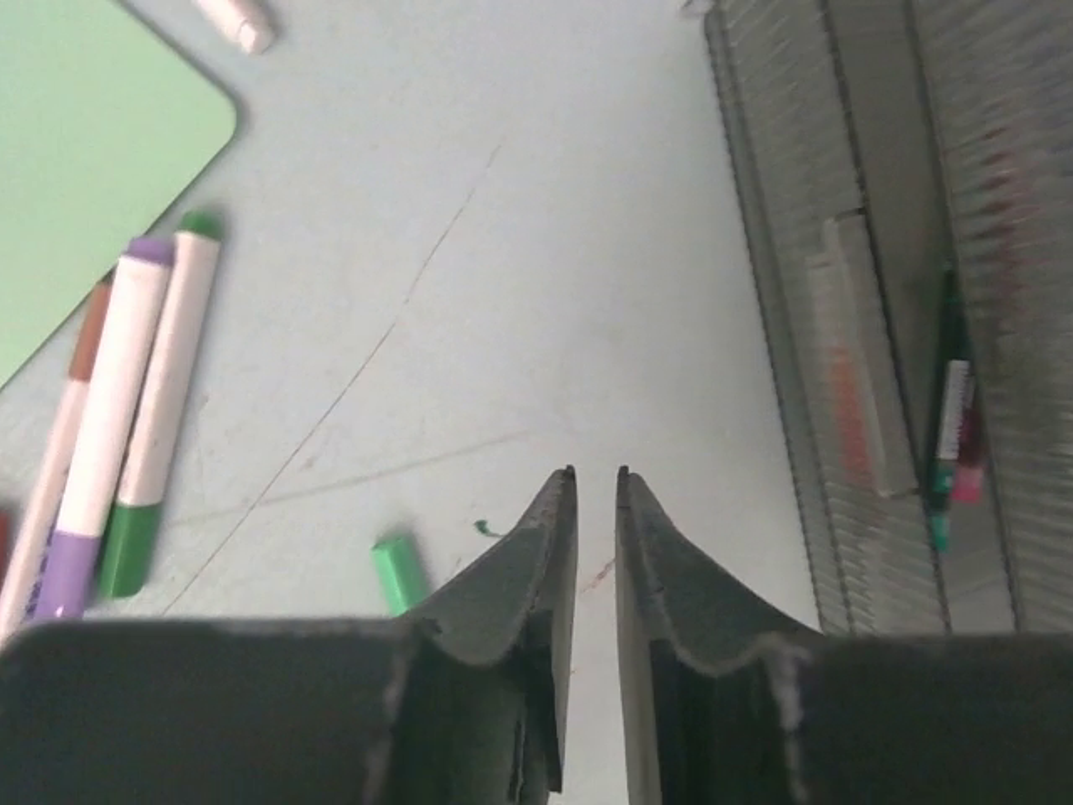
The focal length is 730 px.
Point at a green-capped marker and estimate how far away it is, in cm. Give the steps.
Pixel: (134, 519)
Endpoints: (116, 595), (207, 213)
Apparent span = √((207 − 116)² + (595 − 213)²) = 393 px
Physical span ≈ 12.3 cm
Distance from the camera = focal length × physical span / apparent span = 730 × 12.3 / 393 = 22.8 cm
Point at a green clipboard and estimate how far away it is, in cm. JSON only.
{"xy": [56, 121], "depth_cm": 21.8}
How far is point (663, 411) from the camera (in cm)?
27.0
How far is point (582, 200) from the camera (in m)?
0.26
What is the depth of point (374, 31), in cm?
23.9
